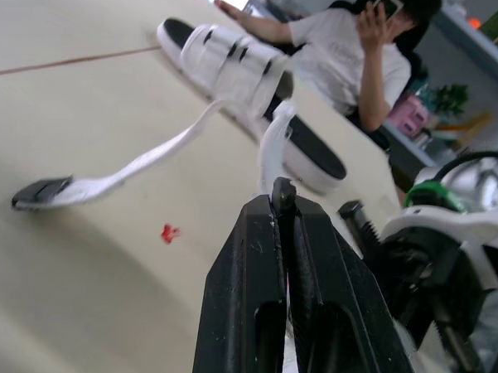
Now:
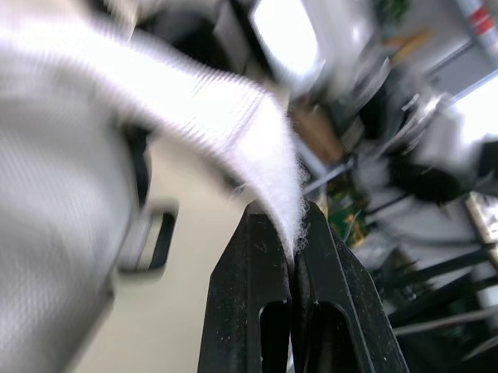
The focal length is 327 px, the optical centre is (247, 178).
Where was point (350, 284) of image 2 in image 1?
on the gripper
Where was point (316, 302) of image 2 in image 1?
on the gripper
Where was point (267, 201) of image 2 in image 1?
moved
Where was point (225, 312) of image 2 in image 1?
on the gripper
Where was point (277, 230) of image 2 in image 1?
moved
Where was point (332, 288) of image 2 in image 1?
on the gripper
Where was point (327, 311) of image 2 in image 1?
on the gripper
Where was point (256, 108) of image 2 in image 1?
moved
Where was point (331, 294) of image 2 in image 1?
on the gripper
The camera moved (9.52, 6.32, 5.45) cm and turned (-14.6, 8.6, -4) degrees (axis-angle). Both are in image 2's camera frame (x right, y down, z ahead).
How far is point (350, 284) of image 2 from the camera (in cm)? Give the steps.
Same point in image 1: it moves with the camera, so can't triangulate
Depth ~ 6.3 cm
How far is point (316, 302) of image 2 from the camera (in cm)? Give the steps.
Same point in image 1: it moves with the camera, so can't triangulate
Depth ~ 5.8 cm
